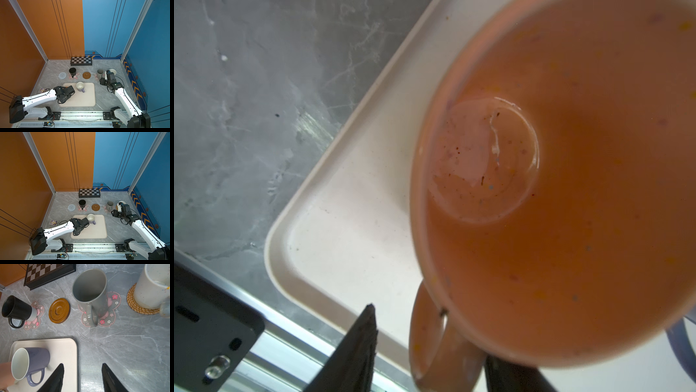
Checking: how far is the surface at (x=294, y=22) from my camera right now (metres)? No need to be exact.

0.12 m.

Distance of the surface at (x=622, y=362) from the lens (metres)? No need to be exact.

0.20 m.

Which object, the surface at (x=302, y=246) or the surface at (x=268, y=48), has more distance to the camera?

The surface at (x=302, y=246).

